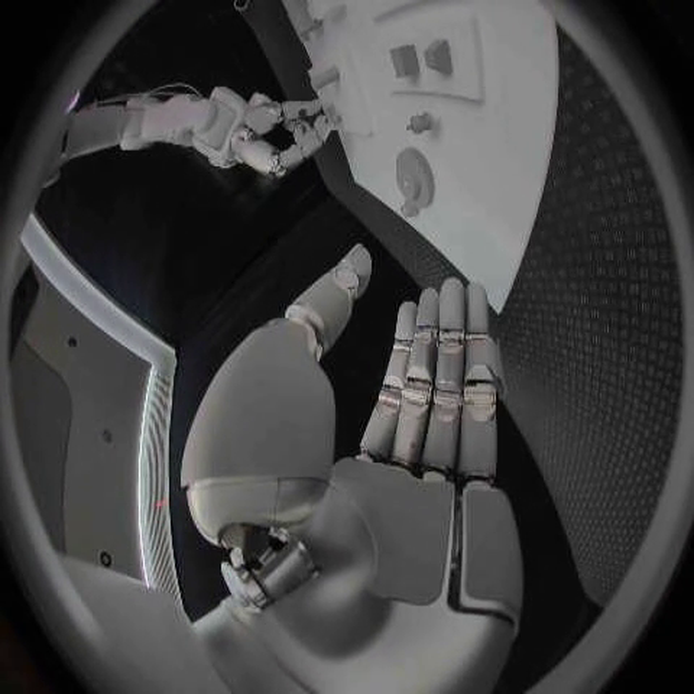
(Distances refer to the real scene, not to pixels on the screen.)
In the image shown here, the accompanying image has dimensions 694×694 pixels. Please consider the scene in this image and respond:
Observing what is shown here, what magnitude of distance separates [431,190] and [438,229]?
0.051 metres

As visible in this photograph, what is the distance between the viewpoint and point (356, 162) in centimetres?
34.1

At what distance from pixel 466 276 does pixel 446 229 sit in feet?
0.181

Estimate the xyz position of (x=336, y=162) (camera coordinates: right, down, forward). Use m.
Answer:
(-0.038, -0.402, 0.449)

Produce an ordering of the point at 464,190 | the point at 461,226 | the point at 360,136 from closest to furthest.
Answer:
the point at 464,190 < the point at 461,226 < the point at 360,136

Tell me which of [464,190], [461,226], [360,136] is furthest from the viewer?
[360,136]

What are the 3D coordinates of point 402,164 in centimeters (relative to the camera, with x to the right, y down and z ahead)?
(6.2, -17.2, 18.9)

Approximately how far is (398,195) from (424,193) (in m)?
0.102

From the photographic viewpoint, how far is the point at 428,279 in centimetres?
34.8

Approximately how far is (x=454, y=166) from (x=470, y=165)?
0.021m

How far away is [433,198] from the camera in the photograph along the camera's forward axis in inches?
7.80

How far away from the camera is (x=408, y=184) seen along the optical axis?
0.653ft

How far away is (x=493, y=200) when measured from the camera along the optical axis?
12.1 centimetres

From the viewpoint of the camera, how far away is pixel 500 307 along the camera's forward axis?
0.179m

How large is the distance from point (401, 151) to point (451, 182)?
86mm

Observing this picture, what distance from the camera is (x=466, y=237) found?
0.184 m

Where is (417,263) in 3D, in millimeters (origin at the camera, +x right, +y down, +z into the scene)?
(133, -130, 363)

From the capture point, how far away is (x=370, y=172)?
31.7cm

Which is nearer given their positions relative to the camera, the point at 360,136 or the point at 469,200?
the point at 469,200

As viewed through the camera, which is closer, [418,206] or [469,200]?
[469,200]

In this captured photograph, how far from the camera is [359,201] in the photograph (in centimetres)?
49.3

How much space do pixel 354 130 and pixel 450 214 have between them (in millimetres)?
191
